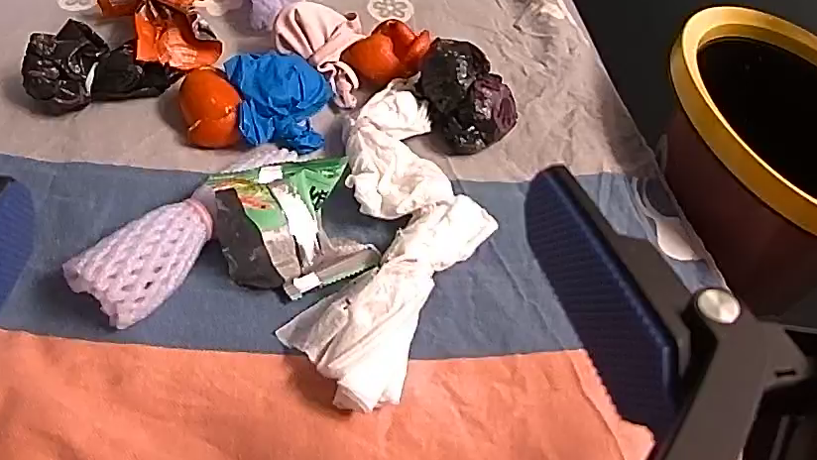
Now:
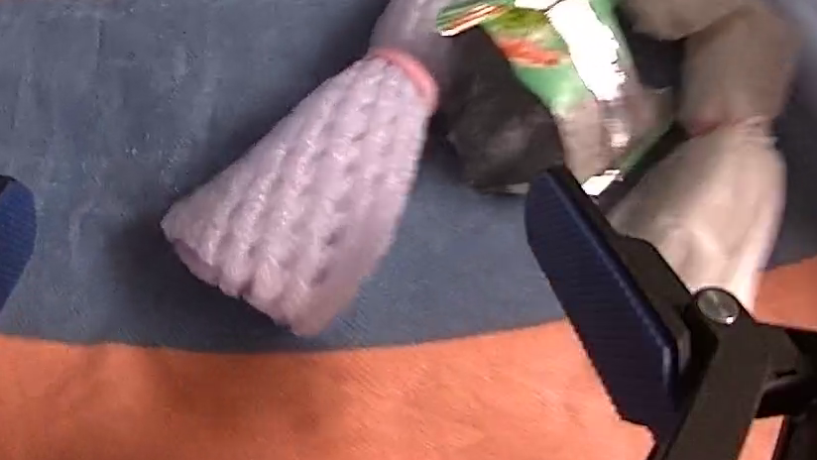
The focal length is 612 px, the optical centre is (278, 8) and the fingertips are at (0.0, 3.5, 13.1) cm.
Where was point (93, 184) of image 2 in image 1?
[33, 254]
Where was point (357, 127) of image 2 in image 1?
[163, 229]
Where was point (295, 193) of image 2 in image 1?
[130, 255]
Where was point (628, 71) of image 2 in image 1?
[320, 223]
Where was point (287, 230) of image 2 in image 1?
[125, 272]
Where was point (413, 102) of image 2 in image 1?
[197, 224]
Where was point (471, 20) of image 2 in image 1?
[227, 184]
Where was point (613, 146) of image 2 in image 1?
[304, 259]
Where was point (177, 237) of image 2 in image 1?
[70, 270]
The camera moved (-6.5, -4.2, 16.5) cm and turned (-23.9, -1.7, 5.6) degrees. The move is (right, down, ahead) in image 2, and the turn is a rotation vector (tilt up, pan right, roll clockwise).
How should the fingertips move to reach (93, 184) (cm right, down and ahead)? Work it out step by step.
Match in image 1: (33, 254)
Lens distortion: too large to triangulate
Depth ≈ 18.4 cm
Right of the camera ≈ -5.9 cm
Down from the camera ≈ 5.6 cm
From the fingertips = (right, down, depth) - fingertips = (-5.9, 5.6, 18.4) - (0.0, 3.5, 13.1) = (-5.9, 2.1, 5.3) cm
If I closed now, would that point be between the fingertips? no
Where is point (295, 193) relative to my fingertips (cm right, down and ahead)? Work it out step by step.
Match in image 1: (130, 255)
Lens distortion: too large to triangulate
Depth ≈ 14.1 cm
Right of the camera = (x - centre x) · depth / focal length = (295 - 278) · 14.1 / 612 = 0.4 cm
Down from the camera = (y - centre y) · depth / focal length = (193 - 8) · 14.1 / 612 = 4.3 cm
From the fingertips = (right, down, depth) - fingertips = (0.4, 4.3, 14.1) - (0.0, 3.5, 13.1) = (0.4, 0.8, 1.0) cm
If I closed now, would that point be between the fingertips? maybe
